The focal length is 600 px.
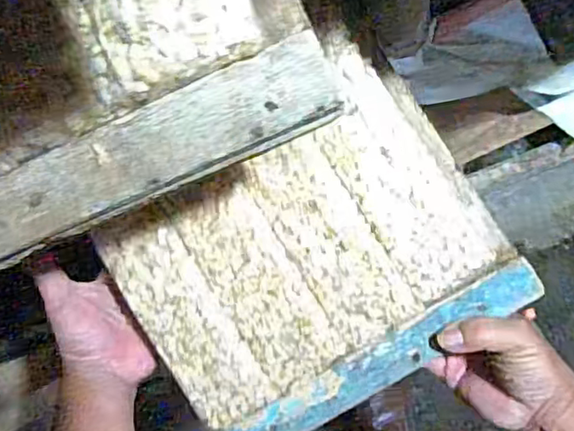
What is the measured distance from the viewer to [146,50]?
25.0cm

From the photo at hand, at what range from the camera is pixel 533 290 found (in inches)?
17.80

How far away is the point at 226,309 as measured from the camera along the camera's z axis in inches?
18.05

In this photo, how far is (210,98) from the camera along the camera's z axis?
0.877 ft

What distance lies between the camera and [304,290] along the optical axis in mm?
452

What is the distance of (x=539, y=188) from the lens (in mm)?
1114

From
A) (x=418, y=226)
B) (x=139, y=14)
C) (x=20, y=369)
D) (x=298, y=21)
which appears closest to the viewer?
(x=139, y=14)

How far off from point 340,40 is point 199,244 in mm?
187

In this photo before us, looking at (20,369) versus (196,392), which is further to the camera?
(20,369)

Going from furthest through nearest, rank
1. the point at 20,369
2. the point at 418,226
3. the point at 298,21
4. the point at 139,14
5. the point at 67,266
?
the point at 20,369 → the point at 67,266 → the point at 418,226 → the point at 298,21 → the point at 139,14

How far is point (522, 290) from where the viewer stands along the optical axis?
452 mm

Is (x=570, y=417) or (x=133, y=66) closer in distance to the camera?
(x=133, y=66)

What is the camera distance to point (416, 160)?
439mm

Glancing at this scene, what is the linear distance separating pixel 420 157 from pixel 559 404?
0.679ft

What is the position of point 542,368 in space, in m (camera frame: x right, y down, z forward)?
(0.187, 0.111, 0.454)

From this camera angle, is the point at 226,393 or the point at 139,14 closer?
the point at 139,14

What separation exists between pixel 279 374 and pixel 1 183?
26.3cm

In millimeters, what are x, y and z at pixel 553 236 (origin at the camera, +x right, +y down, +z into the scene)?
(486, 34, 1109)

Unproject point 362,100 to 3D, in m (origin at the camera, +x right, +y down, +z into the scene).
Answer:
(0.055, -0.087, 0.439)

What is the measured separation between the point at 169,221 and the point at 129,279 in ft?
0.186

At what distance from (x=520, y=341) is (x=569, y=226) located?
0.736 metres

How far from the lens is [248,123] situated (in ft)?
0.872

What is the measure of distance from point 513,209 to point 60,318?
2.873ft
